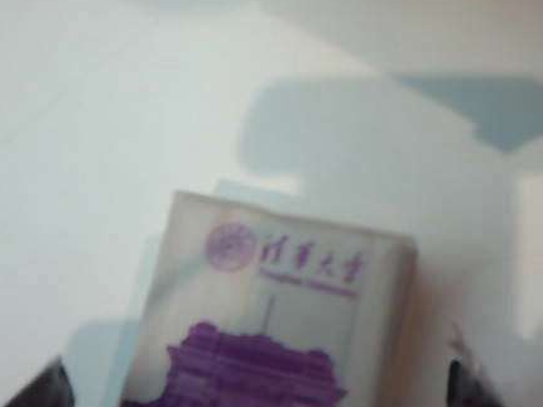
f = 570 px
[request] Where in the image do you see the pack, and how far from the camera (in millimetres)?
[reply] <275, 344>, 109 millimeters
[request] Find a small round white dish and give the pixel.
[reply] not found
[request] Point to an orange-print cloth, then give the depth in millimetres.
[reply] not in frame
